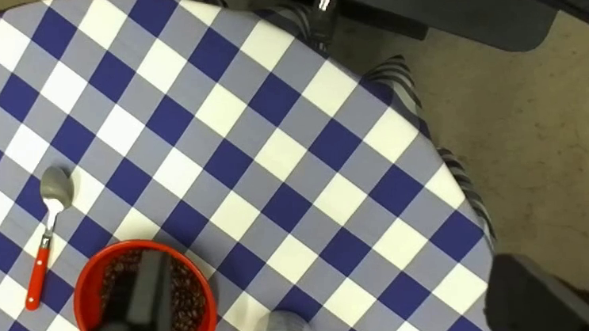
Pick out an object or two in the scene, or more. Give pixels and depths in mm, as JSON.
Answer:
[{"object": "red handle", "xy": [40, 269], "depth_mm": 658}, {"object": "red bowl", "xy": [206, 322], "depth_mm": 638}]

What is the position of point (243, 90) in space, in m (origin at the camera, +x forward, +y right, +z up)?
(0.630, -0.055, 0.080)

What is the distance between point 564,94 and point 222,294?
1.043 m

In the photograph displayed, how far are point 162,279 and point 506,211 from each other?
1425 millimetres

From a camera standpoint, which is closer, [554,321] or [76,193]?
[554,321]

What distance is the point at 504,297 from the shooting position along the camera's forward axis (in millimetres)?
159

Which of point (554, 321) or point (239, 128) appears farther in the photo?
point (239, 128)

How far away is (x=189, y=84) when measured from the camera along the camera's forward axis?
0.629 m

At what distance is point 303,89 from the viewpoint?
2.063 feet

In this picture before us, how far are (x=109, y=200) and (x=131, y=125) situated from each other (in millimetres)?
93

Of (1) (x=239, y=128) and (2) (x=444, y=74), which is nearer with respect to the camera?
(1) (x=239, y=128)

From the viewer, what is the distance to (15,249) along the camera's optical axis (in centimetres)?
66.7

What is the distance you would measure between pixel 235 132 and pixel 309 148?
0.083 m

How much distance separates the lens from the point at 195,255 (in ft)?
2.171

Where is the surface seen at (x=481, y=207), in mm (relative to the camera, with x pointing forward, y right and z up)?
(681, 206, -49)

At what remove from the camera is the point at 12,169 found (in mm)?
650

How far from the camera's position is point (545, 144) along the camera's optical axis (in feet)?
4.667

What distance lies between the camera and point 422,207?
64.5 cm
